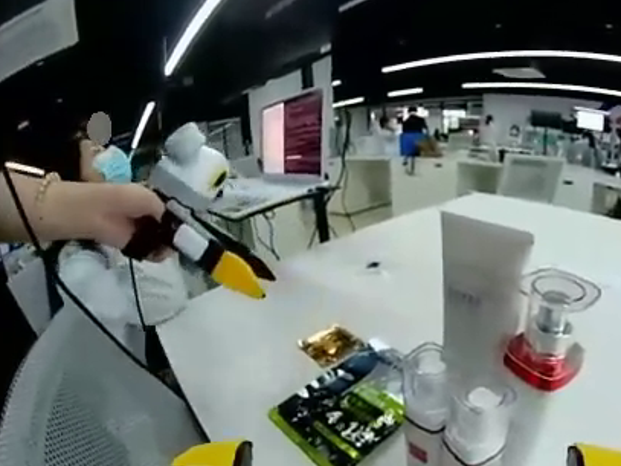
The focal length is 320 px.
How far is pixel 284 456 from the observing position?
9.09 inches

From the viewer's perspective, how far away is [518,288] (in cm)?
13.2

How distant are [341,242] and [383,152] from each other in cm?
289.3

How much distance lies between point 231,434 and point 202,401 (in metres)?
0.073

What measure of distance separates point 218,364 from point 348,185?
377.8 cm

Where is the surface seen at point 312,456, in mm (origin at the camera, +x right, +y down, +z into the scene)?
(-10, 182, 224)

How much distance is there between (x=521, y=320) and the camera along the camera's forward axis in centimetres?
13.1

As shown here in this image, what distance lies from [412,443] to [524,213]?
0.920m

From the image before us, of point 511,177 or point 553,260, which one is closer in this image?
point 553,260

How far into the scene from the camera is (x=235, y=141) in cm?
490.9

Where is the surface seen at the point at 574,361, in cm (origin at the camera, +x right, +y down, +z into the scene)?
(12.6, 5.9, 10.8)

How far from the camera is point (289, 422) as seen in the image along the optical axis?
0.267 metres

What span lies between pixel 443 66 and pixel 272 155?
17.274 ft

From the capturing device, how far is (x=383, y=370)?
307mm

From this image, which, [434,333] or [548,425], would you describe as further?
[434,333]

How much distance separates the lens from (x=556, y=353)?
110mm

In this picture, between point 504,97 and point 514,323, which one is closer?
point 514,323

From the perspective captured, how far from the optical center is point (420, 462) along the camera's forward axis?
0.517 feet

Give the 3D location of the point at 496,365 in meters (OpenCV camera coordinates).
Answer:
(0.099, 0.071, 0.142)

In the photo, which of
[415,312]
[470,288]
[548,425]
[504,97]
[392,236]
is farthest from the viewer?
[504,97]

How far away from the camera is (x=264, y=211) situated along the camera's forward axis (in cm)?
71.7

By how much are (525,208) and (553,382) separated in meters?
0.989

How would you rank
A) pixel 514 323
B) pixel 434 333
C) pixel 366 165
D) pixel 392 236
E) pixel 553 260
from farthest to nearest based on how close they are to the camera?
pixel 366 165 → pixel 392 236 → pixel 553 260 → pixel 434 333 → pixel 514 323
